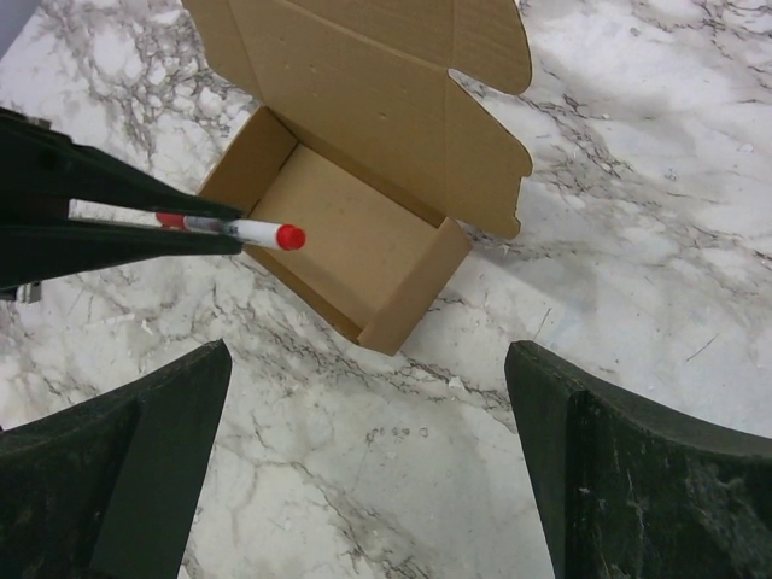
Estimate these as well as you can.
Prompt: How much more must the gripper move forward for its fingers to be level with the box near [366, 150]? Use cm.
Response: 16.5 centimeters

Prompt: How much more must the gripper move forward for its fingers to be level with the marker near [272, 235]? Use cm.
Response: 5.8 centimeters

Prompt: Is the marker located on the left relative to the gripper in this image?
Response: yep

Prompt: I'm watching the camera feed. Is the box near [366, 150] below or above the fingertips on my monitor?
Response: above

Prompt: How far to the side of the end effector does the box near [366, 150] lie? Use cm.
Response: 0.4 centimeters left

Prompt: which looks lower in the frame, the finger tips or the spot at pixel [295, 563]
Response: the spot at pixel [295, 563]

